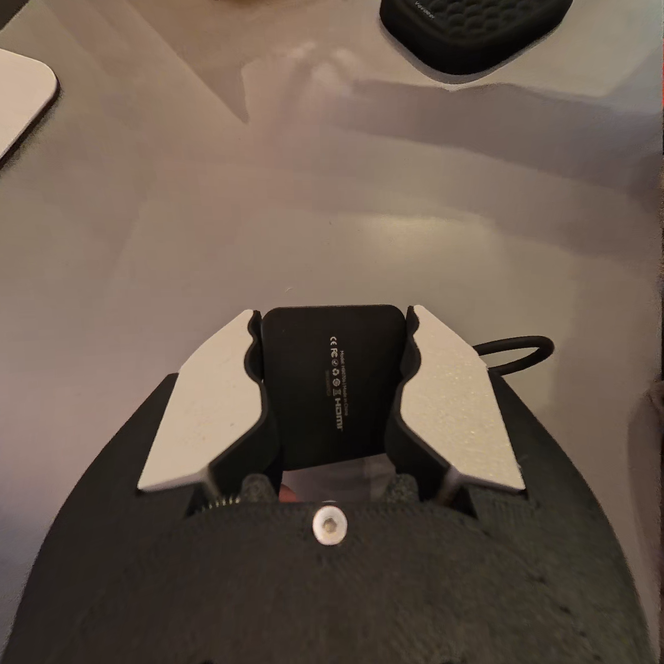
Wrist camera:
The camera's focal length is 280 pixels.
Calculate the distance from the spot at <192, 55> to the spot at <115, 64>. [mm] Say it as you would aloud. Sixty-four millimetres
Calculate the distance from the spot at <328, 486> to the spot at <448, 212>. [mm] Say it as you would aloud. Two hundred twelve millimetres
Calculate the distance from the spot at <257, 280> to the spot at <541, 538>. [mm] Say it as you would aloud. One hundred eighty-six millimetres
